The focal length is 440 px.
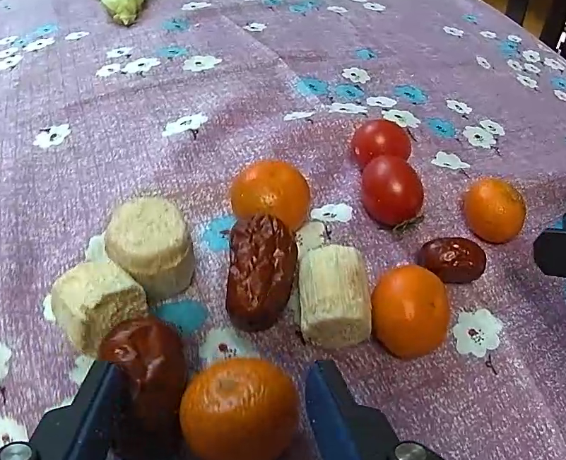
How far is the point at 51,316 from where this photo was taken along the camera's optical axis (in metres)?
0.152

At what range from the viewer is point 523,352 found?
0.540 ft

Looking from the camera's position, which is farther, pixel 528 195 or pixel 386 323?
pixel 528 195

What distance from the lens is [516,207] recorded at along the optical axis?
0.193m

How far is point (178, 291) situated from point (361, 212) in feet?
0.308

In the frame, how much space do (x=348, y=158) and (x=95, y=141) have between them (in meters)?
0.139

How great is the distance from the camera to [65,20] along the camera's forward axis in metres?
0.346

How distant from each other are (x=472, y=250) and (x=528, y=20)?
1.571 meters

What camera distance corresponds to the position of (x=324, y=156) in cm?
22.8

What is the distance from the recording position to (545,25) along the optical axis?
129.7cm

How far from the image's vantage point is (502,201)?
0.635 feet

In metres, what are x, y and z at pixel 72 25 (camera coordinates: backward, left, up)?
(-0.339, 0.186, 0.195)

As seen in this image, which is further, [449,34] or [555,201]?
[449,34]

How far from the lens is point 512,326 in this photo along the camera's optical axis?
0.568 feet

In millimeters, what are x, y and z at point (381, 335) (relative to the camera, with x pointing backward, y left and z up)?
(-152, -37, -38)

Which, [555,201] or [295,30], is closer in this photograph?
[555,201]

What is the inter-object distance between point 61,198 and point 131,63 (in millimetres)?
139

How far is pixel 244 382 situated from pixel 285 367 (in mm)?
34

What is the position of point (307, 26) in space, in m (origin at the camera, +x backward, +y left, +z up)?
(-0.356, -0.026, 0.179)

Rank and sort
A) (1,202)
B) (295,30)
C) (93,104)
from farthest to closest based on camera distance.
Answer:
(295,30) > (93,104) > (1,202)

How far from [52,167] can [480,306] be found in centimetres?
22.4

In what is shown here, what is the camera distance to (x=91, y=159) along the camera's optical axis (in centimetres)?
21.4

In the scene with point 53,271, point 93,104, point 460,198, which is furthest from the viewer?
point 93,104
